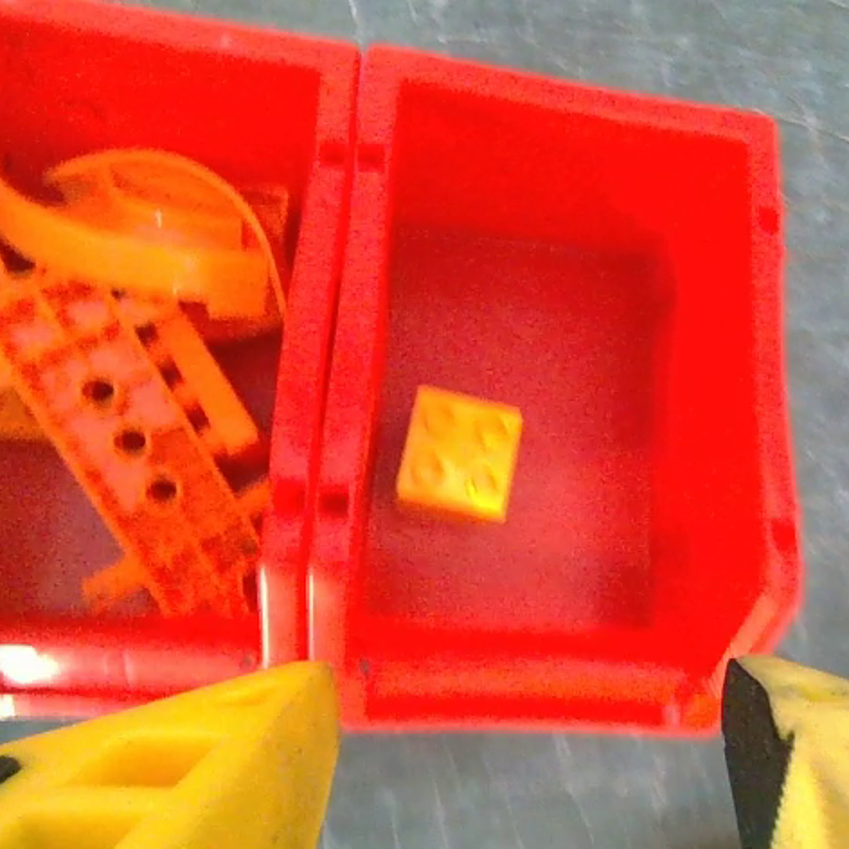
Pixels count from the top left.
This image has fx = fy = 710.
<question>left/right distance from the fingertips to the red tray at (558,693)
Use inches.</question>
<answer>Right by 0.4 inches</answer>
<question>From the tips of the fingers, how far forward along the approach axis is the red tray at (558,693)?
a) 2.2 inches b) 3.1 inches</question>
<answer>b</answer>
